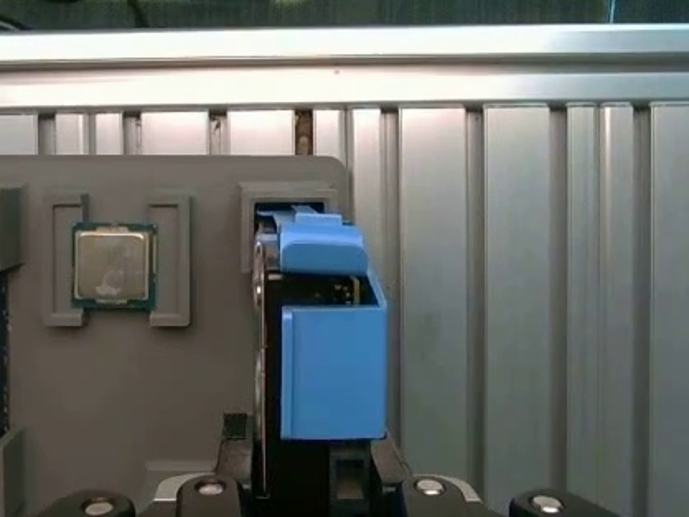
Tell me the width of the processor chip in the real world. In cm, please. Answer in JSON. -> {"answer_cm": 3.5}
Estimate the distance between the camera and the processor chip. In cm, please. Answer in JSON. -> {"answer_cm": 28.2}
